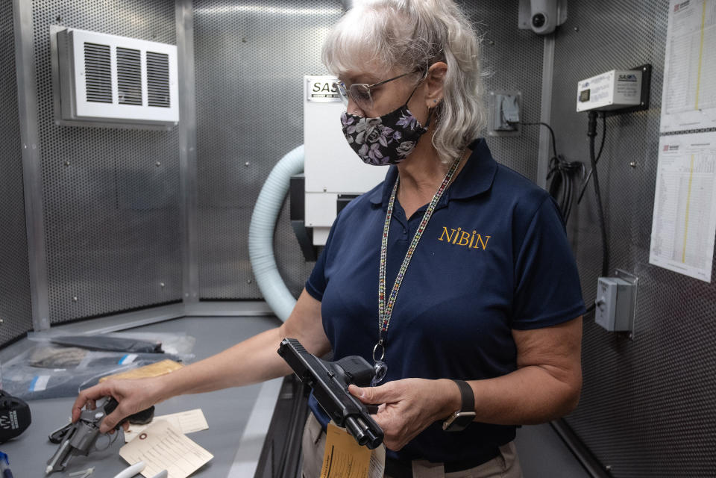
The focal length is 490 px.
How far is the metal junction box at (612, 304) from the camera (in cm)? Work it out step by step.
Opposite edges: (615, 276), (615, 332)
Actual size ~ 15.6 cm
Size in pixels = 332 - 276 = 56 px
Depth = focal length * actual size / size in pixels = 490 * 15.6 / 56 = 136.5 cm
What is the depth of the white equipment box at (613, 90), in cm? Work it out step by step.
Opposite edges: (576, 92), (641, 88)
Actual size ~ 17.4 cm
Size in pixels = sqrt((641 - 576)**2 + (92 - 88)**2) = 65 px
Depth = focal length * actual size / size in pixels = 490 * 17.4 / 65 = 131.2 cm
